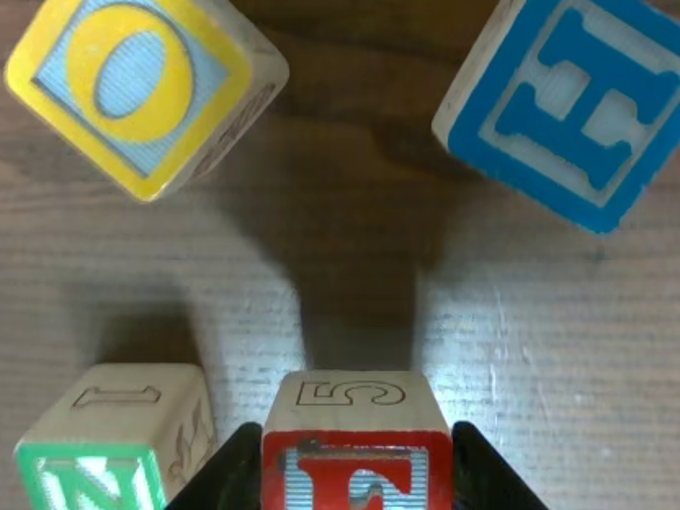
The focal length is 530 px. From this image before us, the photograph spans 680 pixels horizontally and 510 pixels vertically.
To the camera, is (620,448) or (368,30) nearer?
(368,30)

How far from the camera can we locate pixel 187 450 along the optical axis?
12.0 cm

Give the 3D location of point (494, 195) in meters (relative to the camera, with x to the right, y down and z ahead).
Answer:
(0.033, -0.013, 0.112)

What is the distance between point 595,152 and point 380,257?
5.2 centimetres

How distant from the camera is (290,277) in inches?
4.80

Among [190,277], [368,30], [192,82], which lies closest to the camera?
[192,82]

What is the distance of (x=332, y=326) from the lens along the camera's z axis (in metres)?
0.125

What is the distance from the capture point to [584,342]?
0.121m

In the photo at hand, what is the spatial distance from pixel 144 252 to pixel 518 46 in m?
0.090

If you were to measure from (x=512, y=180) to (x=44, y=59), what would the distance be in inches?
2.88

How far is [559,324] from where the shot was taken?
120mm

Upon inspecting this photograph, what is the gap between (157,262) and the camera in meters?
0.123

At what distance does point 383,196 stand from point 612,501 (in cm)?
10.0

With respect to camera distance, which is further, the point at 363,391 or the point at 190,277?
the point at 190,277

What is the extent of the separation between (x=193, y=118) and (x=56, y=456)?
0.075 meters

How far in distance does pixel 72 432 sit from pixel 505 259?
9.9 centimetres

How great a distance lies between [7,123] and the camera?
0.380 feet

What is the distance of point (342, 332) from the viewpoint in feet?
0.411

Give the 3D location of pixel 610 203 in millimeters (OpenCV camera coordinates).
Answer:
(41, -8, 80)

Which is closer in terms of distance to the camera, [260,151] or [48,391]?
[260,151]

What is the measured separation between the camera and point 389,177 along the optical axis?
0.112 m

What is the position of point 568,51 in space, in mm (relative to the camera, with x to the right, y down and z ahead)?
(32, -28, 74)

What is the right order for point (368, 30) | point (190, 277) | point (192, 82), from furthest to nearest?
point (190, 277)
point (368, 30)
point (192, 82)
